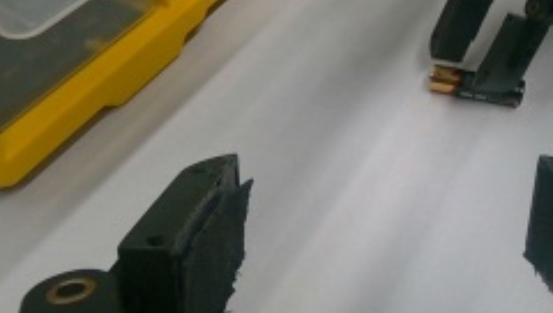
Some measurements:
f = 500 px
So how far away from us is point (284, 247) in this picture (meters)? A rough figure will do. Point (284, 247) sits about 0.23 meters away.
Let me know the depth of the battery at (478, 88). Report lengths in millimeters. 256 millimeters.
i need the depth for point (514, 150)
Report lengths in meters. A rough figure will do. About 0.24 meters from the camera.
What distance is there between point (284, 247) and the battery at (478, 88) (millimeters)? Best guess: 132 millimeters.
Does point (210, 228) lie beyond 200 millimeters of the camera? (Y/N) N.
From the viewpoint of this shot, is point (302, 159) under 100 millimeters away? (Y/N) N.
